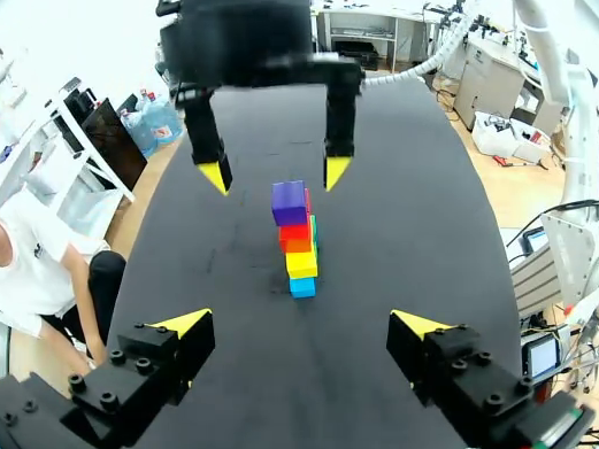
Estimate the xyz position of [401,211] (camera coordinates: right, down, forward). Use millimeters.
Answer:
(167, -21, 371)

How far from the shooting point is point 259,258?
35.2 cm

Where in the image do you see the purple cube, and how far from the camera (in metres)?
(290, 201), 0.221 metres

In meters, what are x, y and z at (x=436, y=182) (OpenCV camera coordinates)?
(0.256, -0.080, 0.396)

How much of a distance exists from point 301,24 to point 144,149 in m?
2.208

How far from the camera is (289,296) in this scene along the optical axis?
31.8cm

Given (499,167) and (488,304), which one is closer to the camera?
(488,304)

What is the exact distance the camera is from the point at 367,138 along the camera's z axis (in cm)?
47.2

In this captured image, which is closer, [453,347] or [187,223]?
[453,347]

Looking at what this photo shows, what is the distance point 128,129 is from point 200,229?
1.815 m

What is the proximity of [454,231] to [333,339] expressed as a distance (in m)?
0.258

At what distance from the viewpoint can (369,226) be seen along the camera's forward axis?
0.362 meters

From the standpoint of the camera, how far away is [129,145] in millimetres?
1520

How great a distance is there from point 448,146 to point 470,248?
0.828 feet

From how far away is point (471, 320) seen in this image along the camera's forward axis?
26.3 cm

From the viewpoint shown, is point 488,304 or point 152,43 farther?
point 152,43

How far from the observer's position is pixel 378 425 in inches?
8.31

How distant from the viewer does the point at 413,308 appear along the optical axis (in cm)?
28.9
